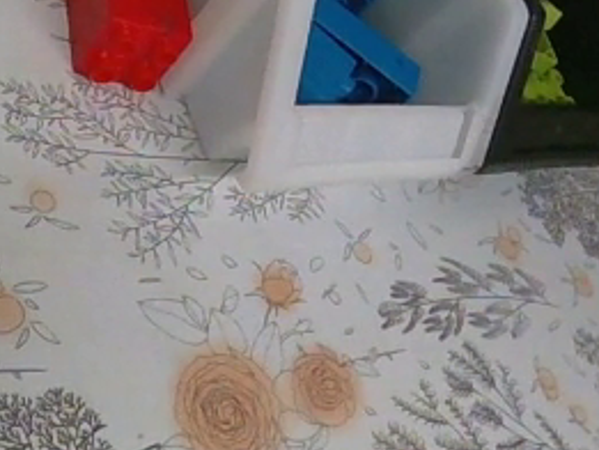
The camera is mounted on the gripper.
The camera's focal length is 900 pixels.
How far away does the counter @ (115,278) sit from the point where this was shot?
The counter @ (115,278) has a depth from the camera of 28.0 cm.
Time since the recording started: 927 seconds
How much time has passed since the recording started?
927 seconds have passed since the recording started.
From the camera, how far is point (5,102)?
The range from the camera to point (5,102) is 28.5 cm.
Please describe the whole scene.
A white bin holding blue pieces stands on a pale surface printed with orange flowers and grey leafy sprigs. A red object sits to its left, and a dark container with bright green pieces is partly visible at the right edge.
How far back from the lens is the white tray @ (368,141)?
The picture puts the white tray @ (368,141) at a depth of 32.3 cm.
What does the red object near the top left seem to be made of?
Shiny plastic
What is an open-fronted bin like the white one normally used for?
It is normally used for storing and sorting small parts.
